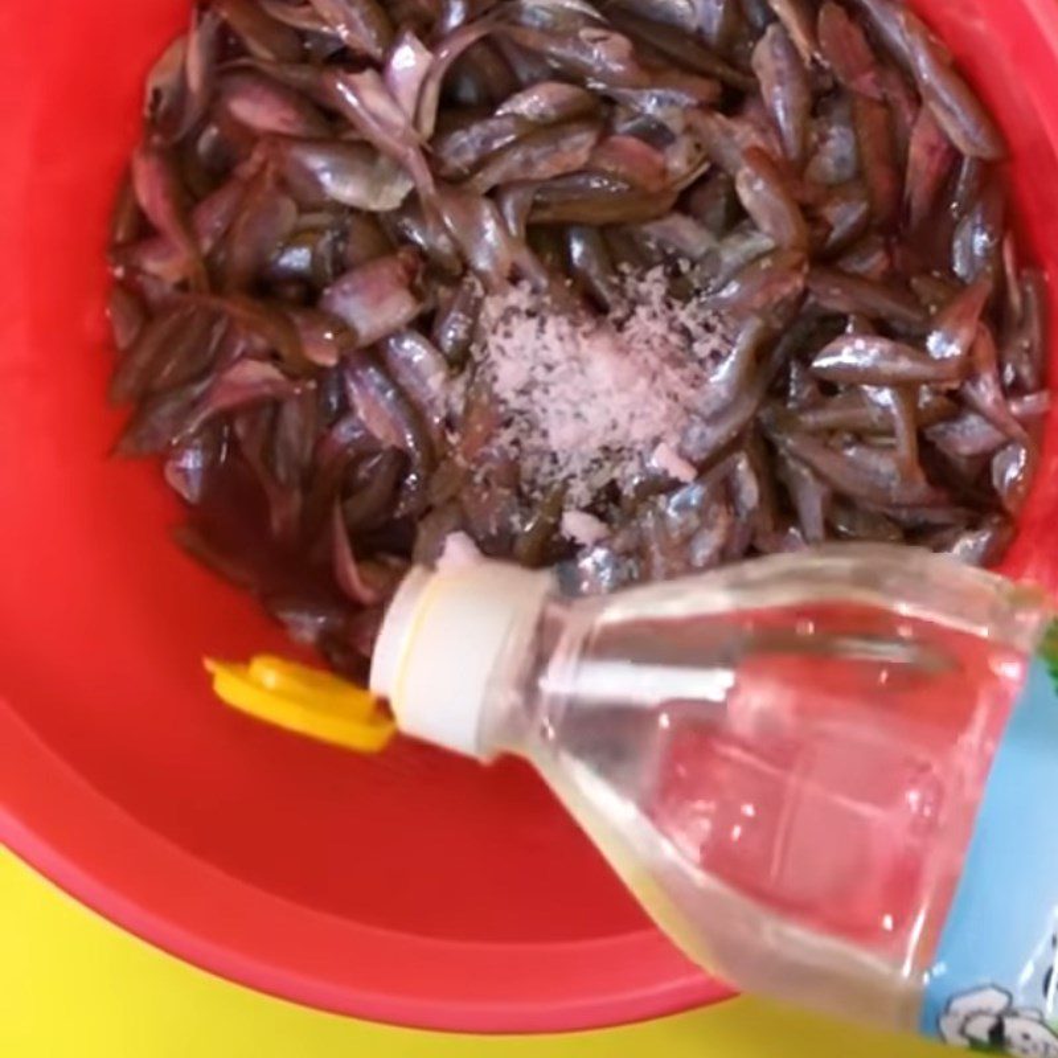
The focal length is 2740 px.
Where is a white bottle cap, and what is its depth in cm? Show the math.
Location: (451, 646)
Endpoints: (402, 730), (500, 562)
Size in the image = √((500 − 402)² + (730 − 562)²) = 194 px
Actual size ≈ 3.1 cm
Distance = focal length × actual size ÷ size in the image = 2740 × 3.1 ÷ 194 = 43.8 cm
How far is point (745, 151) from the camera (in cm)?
52.5
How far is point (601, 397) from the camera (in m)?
0.529
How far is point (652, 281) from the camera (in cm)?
53.8
